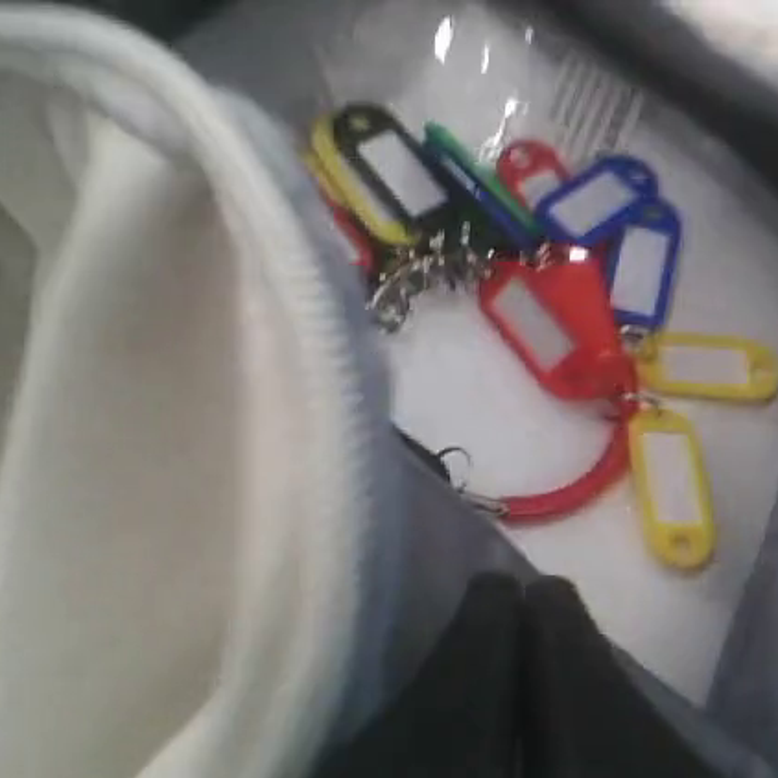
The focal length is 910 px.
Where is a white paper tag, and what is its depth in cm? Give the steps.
Position in the image: (412, 185)
Endpoints: (374, 137), (432, 209)
Apparent size = √((432 - 374)² + (209 - 137)²) = 92 px
True size ≈ 2.7 cm
Distance from the camera = focal length · true size / apparent size = 910 · 2.7 / 92 = 26.7 cm
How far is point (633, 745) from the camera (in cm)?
7.9
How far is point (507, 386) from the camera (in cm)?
25.4
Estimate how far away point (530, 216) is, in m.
0.26
